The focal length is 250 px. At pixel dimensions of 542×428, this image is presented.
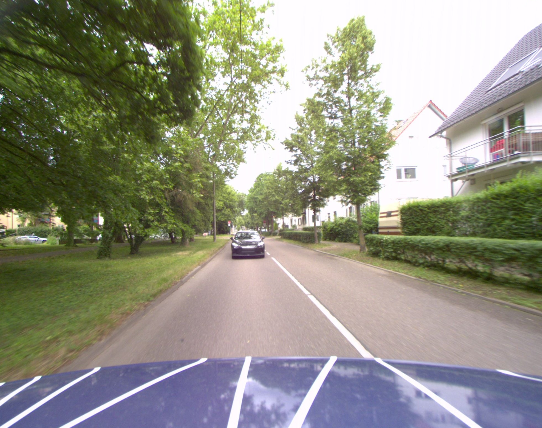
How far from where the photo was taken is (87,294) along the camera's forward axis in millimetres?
6090

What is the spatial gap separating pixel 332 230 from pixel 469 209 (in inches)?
600

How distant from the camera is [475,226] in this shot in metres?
10.2

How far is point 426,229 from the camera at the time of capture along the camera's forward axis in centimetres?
1277

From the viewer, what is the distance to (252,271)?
32.3 feet

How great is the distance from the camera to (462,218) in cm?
1094

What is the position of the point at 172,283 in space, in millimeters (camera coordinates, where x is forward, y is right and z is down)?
(7181, -2990, 2072)

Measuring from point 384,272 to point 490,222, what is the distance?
4258 millimetres

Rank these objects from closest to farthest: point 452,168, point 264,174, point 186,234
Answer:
point 452,168
point 186,234
point 264,174

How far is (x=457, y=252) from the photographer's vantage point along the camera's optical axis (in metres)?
6.69

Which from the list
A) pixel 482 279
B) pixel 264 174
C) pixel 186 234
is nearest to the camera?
pixel 482 279

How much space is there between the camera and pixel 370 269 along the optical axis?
9720 mm

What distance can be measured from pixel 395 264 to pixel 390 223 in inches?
317

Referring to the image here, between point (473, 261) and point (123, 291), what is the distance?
29.0ft

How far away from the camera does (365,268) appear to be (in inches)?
398

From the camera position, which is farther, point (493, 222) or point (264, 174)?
point (264, 174)

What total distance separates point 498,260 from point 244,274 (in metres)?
6.86

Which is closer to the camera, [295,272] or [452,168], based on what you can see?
[295,272]

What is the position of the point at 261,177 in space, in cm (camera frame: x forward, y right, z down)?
(5520, -252, -771)

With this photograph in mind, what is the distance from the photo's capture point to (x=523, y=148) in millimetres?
10800

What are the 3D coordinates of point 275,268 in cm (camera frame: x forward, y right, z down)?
(1037, 12, 230)

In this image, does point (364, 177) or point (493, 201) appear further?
point (364, 177)

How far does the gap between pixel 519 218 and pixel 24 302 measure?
14279mm
